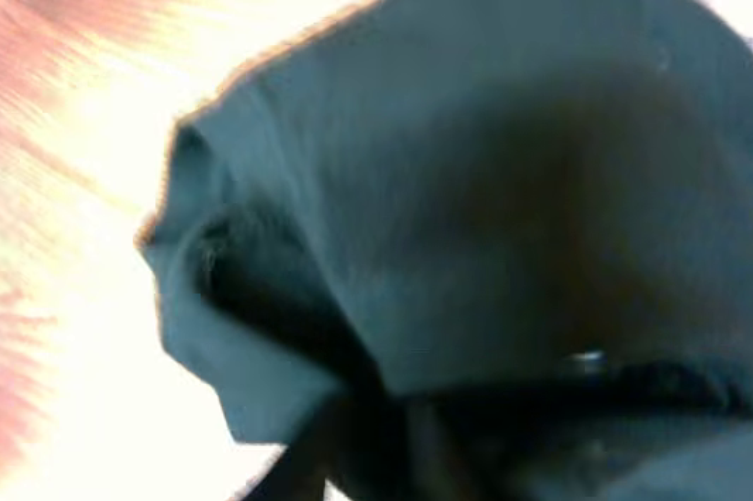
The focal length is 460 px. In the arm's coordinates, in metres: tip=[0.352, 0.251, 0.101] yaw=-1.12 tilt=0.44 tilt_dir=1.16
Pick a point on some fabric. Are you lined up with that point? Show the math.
Fabric: at (574, 309)
Spot straight below the gripper: (450, 309)
Error right in the picture ≈ 0.046 m
Error up in the picture ≈ 0.008 m
Picture right, in the arm's axes = (cos(yaw), sin(yaw)) = (cos(-1.12), sin(-1.12)) = (0.436, -0.900)
Picture up, in the arm's axes = (-sin(yaw), cos(yaw)) = (0.900, 0.436)
Move = error right * picture right + error up * picture up = 0.046 * (0.436, -0.900) + 0.008 * (0.900, 0.436) = (0.027, -0.038) m
New position = tip + move = (0.352, 0.251) + (0.027, -0.038) = (0.379, 0.213) m
Length of the move = sqrt(0.027^2 + (-0.038)^2) = 0.047 m
Lined up (within 0.02 m)? 0.047 >= 0.02, so no
